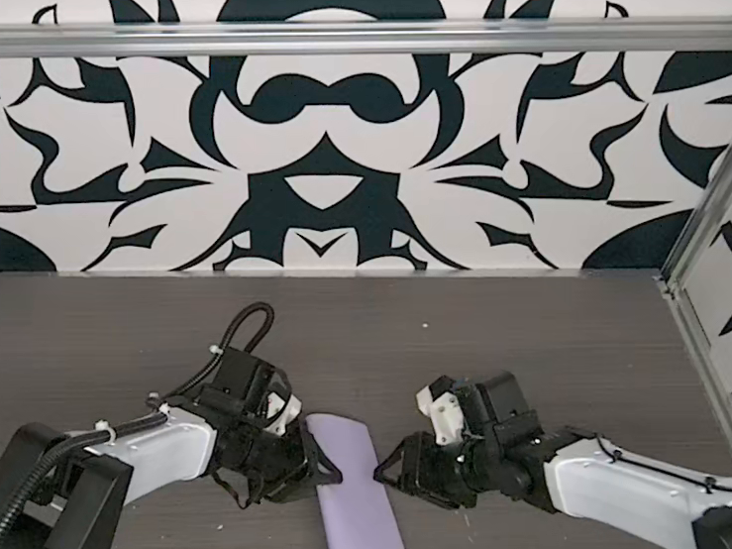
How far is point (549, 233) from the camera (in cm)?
123.6
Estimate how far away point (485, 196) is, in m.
1.186
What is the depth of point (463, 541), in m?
0.950
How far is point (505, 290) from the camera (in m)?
1.271
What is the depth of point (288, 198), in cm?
117.3
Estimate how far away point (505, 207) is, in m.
1.194
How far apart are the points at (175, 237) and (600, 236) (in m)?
0.700
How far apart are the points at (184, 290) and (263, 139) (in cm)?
30.7
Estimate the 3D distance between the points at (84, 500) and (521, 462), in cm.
40.3
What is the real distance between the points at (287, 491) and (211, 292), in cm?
50.3
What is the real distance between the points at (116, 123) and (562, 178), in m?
0.676
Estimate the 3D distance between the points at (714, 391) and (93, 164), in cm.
101.0
